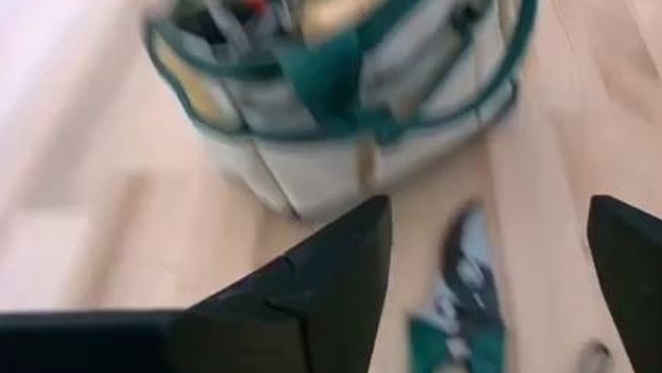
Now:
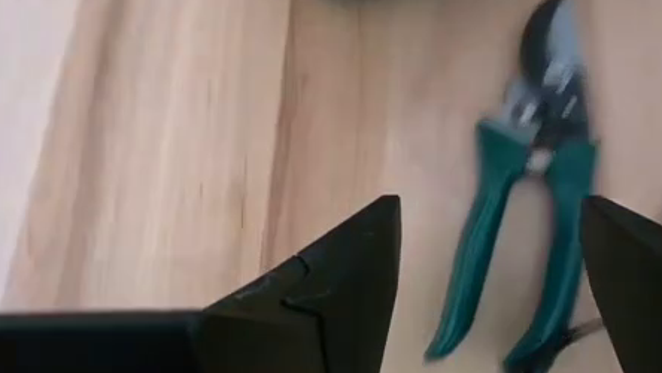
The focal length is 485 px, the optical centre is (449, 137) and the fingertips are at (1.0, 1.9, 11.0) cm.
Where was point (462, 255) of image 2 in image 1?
out of view
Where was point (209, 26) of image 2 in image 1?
[192, 248]
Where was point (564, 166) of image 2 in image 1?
[477, 351]
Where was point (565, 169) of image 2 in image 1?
[478, 354]
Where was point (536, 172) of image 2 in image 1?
[454, 358]
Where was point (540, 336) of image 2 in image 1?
out of view
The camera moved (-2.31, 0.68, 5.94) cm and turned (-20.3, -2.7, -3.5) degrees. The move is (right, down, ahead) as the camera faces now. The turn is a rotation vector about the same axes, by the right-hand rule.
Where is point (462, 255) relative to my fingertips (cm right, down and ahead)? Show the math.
Same point in image 1: out of view, so can't triangulate
Estimated depth ≈ 17.4 cm
Right of the camera = (x - centre x) × depth / focal length = (462 - 449) × 17.4 / 485 = 0.5 cm
Down from the camera = (y - centre y) × depth / focal length = (255 - 137) × 17.4 / 485 = 4.2 cm
From the fingertips = (right, down, depth) - fingertips = (0.5, 4.2, 17.4) - (1.0, 1.9, 11.0) = (-0.5, 2.3, 6.4) cm
Would the fingertips close on that exact spot? no
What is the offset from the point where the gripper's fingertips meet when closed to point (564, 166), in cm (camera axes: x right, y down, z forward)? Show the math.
Same point in image 1: (477, 351)
Lens distortion: small
Without the rotation = (477, 351) rotated by (20.3, 2.7, 3.5) degrees = (490, 169)
Shift in x = 490 - 564 = -74 px
Pixels from centre = 490 - 449 = 41 px
Depth = (focal length × move right - pixels from centre × move ahead) / shift = (485 × (-2.31) - 41 × 5.94) / (-74) = (-1120.35 - 243.54) / (-74) = -1363.89 / (-74) = 18.4 cm
Right of the camera = (x - centre x) × depth / focal length = (564 - 449) × 18.4 / 485 = 4.4 cm
Down from the camera = (y - centre y) × depth / focal length = (166 - 137) × 18.4 / 485 = 1.1 cm
From the fingertips = (right, down, depth) - fingertips = (4.4, 1.1, 18.4) - (1.0, 1.9, 11.0) = (3.4, -0.8, 7.4) cm
Would the fingertips close on that exact spot? no
